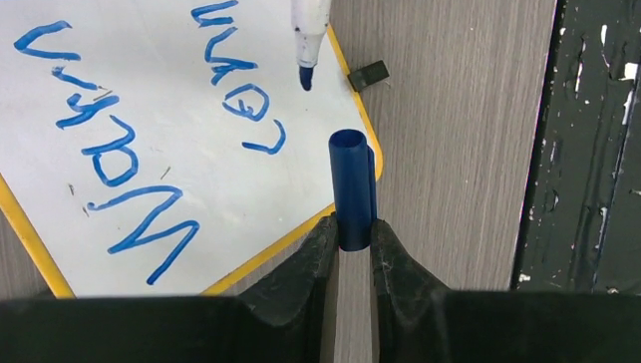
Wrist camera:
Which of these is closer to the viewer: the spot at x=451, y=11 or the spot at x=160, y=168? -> the spot at x=160, y=168
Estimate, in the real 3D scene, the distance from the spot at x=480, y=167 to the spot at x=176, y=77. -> roughly 0.227 metres
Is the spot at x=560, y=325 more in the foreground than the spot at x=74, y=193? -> yes
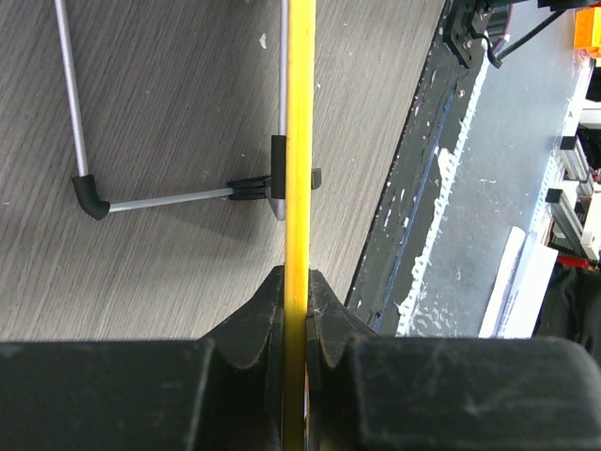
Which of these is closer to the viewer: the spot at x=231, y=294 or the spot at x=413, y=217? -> the spot at x=231, y=294
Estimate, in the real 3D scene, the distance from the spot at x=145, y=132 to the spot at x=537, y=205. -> roughly 0.754 metres
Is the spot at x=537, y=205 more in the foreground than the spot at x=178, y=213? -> no
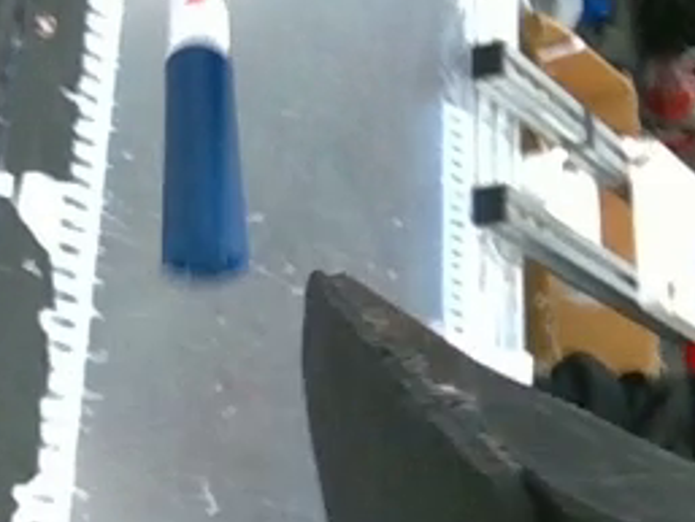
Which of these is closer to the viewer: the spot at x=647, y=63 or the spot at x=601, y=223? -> the spot at x=601, y=223
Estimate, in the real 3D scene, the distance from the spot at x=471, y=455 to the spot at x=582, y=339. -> roughly 1.145 metres
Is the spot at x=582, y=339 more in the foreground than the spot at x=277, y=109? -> no
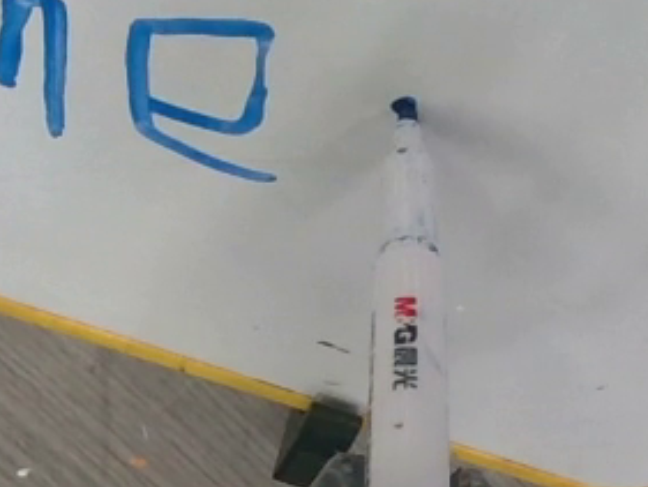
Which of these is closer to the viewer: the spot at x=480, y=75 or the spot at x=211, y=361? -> the spot at x=480, y=75
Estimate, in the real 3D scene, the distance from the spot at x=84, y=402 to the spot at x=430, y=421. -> roughly 0.166 metres
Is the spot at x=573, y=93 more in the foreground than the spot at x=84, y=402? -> yes
